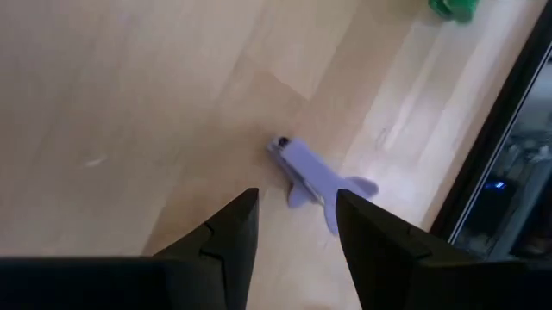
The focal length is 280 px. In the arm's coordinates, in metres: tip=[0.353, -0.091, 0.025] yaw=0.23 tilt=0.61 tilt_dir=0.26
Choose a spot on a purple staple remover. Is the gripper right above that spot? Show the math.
Purple staple remover: pixel (315, 176)
Where the gripper would land: (253, 172)
Error right in the picture ≈ 0.020 m
Error up in the picture ≈ 0.002 m
Picture right, in the arm's axes = (cos(yaw), sin(yaw)) = (cos(0.23), sin(0.23)) = (0.974, 0.228)
Picture up, in the arm's axes = (-sin(yaw), cos(yaw)) = (-0.228, 0.974)
Move = error right * picture right + error up * picture up = 0.020 * (0.974, 0.228) + 0.002 * (-0.228, 0.974) = (0.019, 0.007) m
Target = tip + move = (0.353, -0.091) + (0.019, 0.007) = (0.372, -0.084) m
Distance to move = sqrt(0.019^2 + 0.007^2) = 0.02025 m
Lined up (within 0.02 m)? 0.02025 >= 0.02, so no
